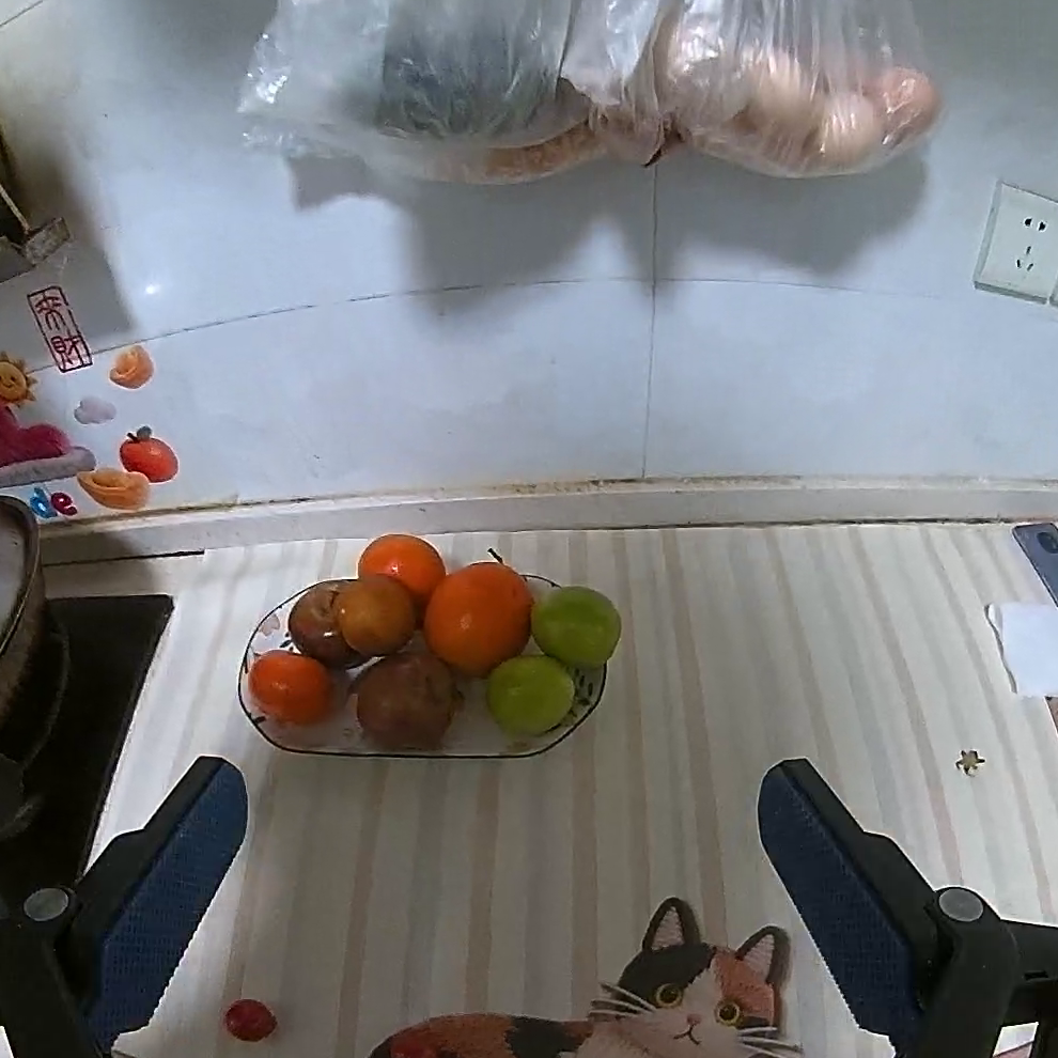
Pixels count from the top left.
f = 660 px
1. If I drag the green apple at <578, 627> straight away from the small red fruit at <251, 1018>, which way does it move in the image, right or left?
right
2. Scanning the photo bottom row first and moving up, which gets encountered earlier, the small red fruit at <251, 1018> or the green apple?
the small red fruit
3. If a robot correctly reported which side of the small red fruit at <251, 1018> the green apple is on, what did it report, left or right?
right
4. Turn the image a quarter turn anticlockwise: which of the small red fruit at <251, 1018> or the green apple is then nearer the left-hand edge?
the green apple
